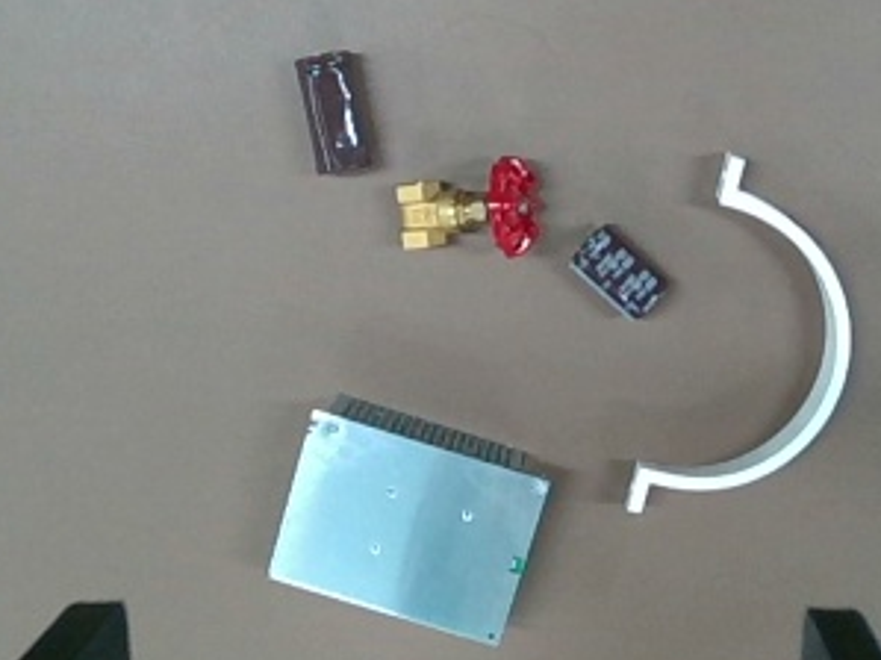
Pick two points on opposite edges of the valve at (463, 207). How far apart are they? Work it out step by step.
Real size ≈ 7.3 cm
Opposite edges: (399, 207), (537, 207)
Size in the image = 537 - 399 = 138 px
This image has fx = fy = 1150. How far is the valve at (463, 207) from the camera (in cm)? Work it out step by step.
Depth = focal length · real size / size in the image = 1150 · 7.3 / 138 = 60.8 cm
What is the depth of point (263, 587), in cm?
65.3
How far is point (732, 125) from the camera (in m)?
0.61
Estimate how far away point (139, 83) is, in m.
0.62
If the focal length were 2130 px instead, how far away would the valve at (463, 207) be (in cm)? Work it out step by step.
Depth = focal length · real size / size in the image = 2130 · 7.3 / 138 = 112.7 cm
